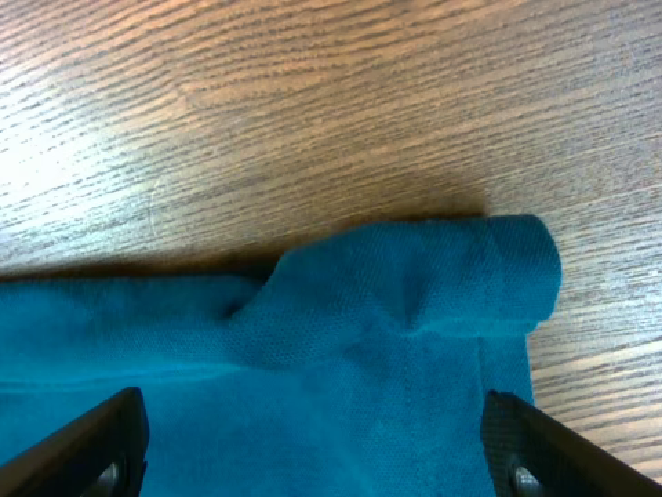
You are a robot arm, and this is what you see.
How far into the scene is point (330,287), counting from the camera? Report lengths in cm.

It's 13 cm away.

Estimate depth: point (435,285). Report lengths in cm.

Maybe 12 cm.

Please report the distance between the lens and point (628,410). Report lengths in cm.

Depth: 17 cm.

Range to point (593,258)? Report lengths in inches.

The depth is 6 in.

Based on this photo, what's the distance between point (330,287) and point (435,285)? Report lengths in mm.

Estimated: 29 mm.

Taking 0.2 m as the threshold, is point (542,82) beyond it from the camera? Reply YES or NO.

NO.

